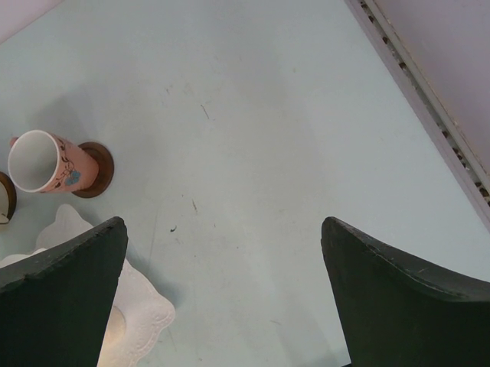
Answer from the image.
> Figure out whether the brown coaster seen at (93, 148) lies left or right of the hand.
left
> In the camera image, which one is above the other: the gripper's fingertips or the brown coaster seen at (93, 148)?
the brown coaster seen at (93, 148)
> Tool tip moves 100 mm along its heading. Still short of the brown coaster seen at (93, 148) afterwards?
yes
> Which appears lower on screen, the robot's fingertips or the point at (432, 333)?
the point at (432, 333)
